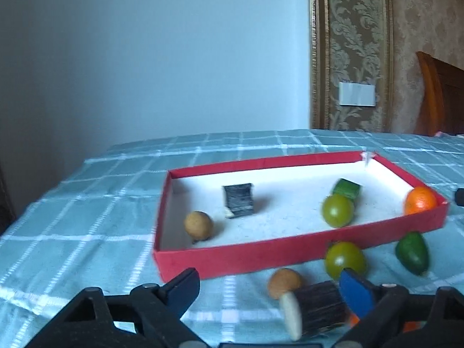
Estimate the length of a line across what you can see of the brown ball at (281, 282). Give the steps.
Physical size ≈ 2.5 cm
Endpoints: (268, 290), (298, 273)
Size in pixels = sqrt((298 - 268)^2 + (290 - 273)^2) = 34 px
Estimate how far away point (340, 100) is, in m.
0.885
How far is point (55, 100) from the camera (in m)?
0.597
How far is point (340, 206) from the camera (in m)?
0.255
